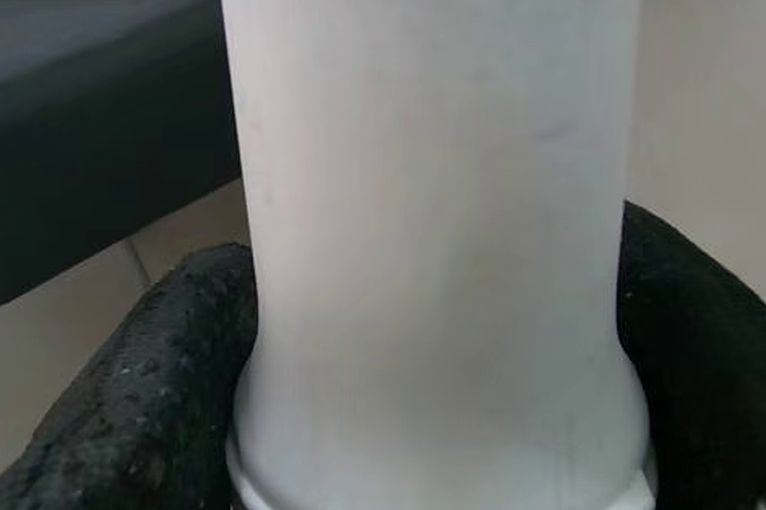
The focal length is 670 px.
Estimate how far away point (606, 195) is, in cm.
6.0
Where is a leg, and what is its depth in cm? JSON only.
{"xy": [435, 190], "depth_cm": 5.6}
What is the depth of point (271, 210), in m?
0.063
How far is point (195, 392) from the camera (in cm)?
6.6
